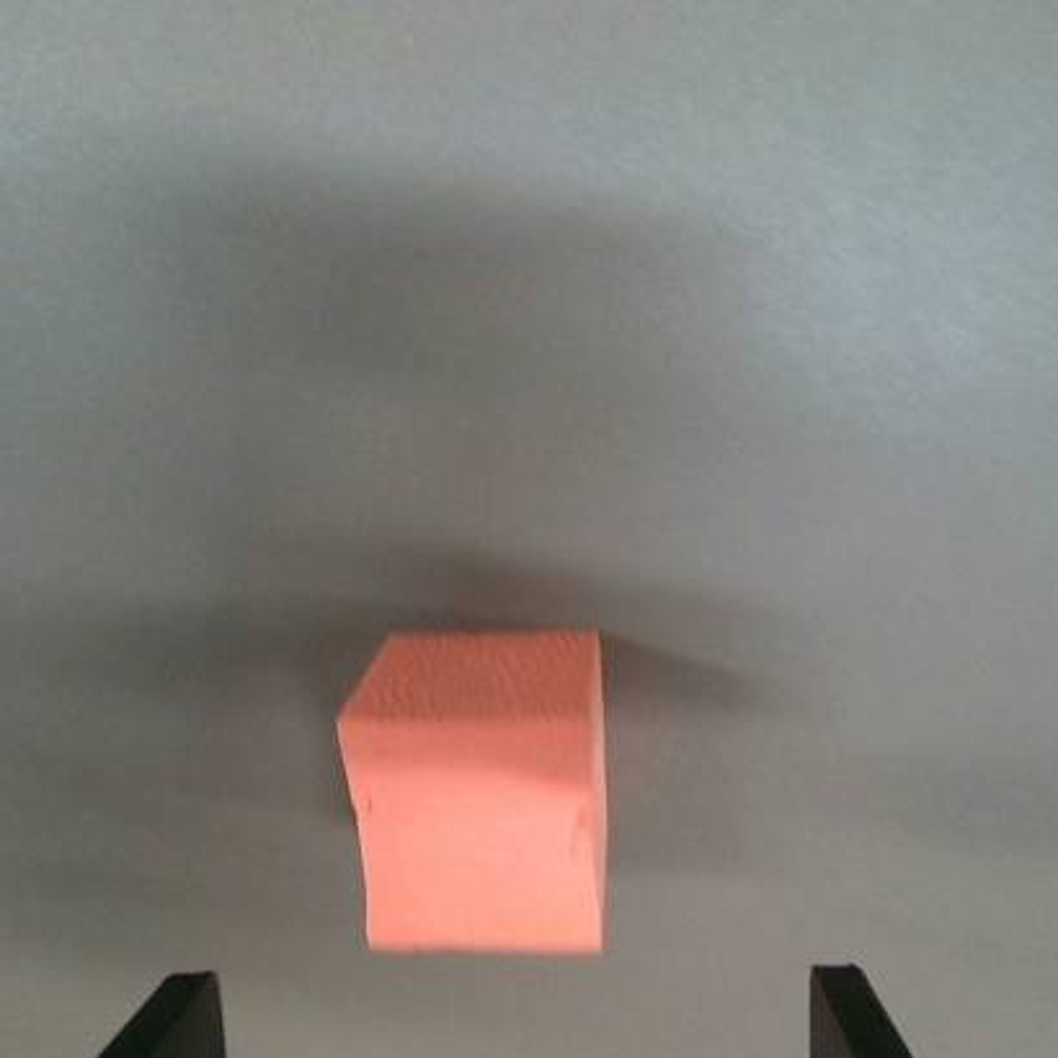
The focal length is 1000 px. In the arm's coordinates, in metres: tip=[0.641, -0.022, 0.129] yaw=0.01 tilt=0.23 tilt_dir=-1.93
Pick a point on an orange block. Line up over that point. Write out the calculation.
Orange block: at (470, 728)
Spot straight below the gripper: (560, 779)
Error right in the picture ≈ -0.021 m
Error up in the picture ≈ 0.011 m
Picture right, in the arm's axes = (cos(yaw), sin(yaw)) = (cos(0.01), sin(0.01)) = (1.000, 0.010)
Picture up, in the arm's axes = (-sin(yaw), cos(yaw)) = (-0.010, 1.000)
Move = error right × picture right + error up × picture up = -0.021 × (1.000, 0.010) + 0.011 × (-0.010, 1.000) = (-0.021, 0.011) m
Goal = tip + move = (0.641, -0.022) + (-0.021, 0.011) = (0.620, -0.011) m
Distance to move = √((-0.021)² + 0.011²) = 0.024 m
Lined up to begin with (within 0.02 m)? 0.024 ≥ 0.02, so no
